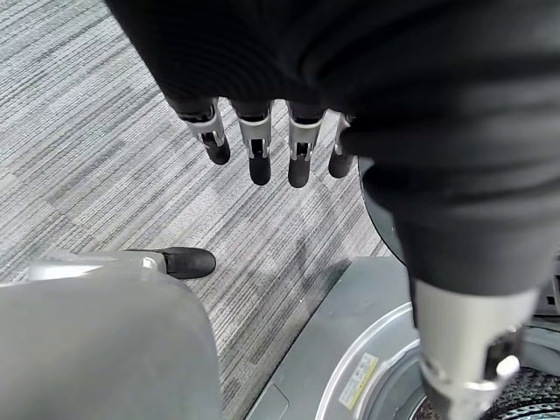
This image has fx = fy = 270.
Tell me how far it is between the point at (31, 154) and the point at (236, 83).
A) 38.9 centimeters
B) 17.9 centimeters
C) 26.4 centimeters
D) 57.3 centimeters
D) 57.3 centimeters
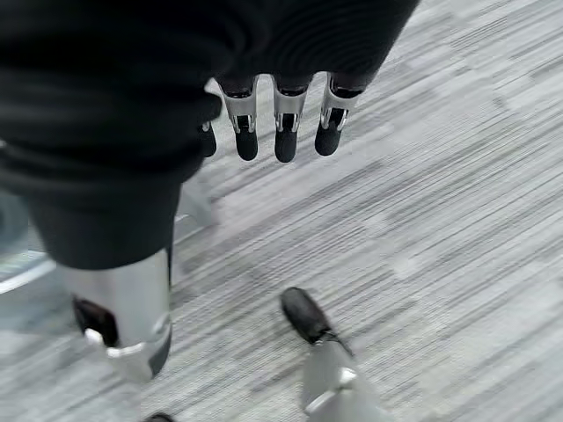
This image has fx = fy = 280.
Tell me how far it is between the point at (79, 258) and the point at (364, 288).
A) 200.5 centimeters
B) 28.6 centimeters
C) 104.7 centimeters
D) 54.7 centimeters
D) 54.7 centimeters
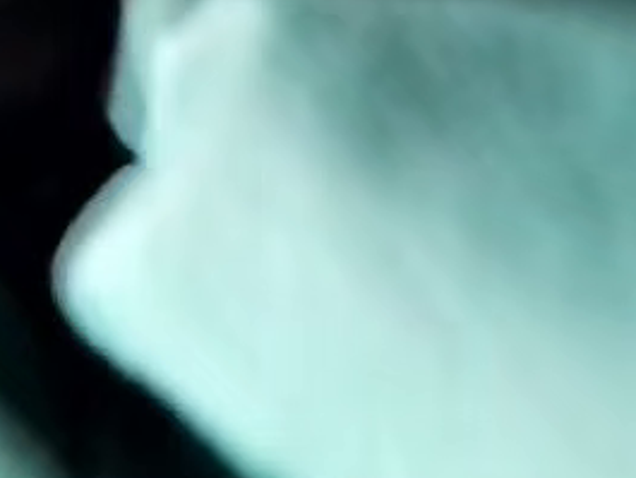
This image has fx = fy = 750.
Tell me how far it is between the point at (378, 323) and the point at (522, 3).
2.9 centimeters
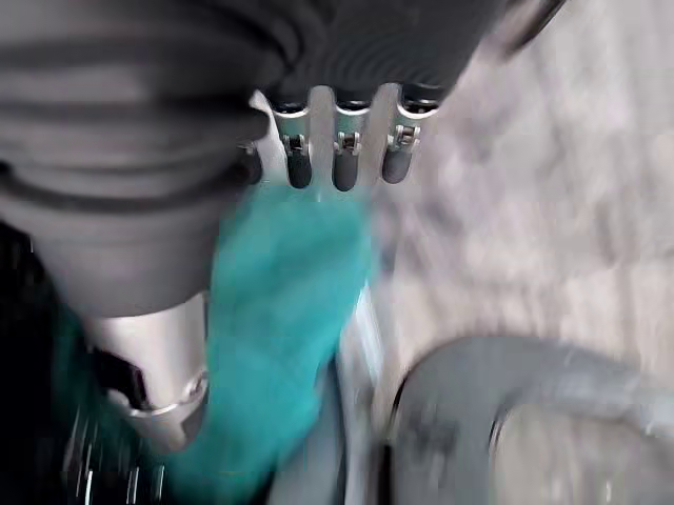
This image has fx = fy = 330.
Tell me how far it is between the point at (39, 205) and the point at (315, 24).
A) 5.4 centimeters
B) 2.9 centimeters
A) 5.4 centimeters
